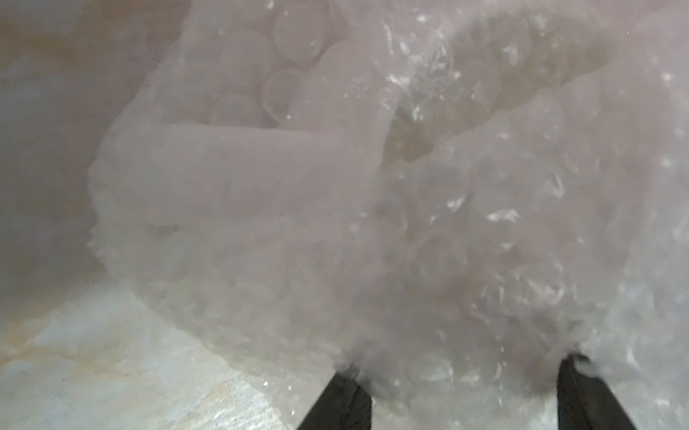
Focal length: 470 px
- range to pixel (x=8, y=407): 16 centimeters.
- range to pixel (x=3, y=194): 15 centimeters.
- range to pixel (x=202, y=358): 17 centimeters.
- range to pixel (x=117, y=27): 15 centimeters.
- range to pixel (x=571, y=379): 9 centimeters.
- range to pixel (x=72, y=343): 16 centimeters.
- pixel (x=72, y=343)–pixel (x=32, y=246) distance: 3 centimeters.
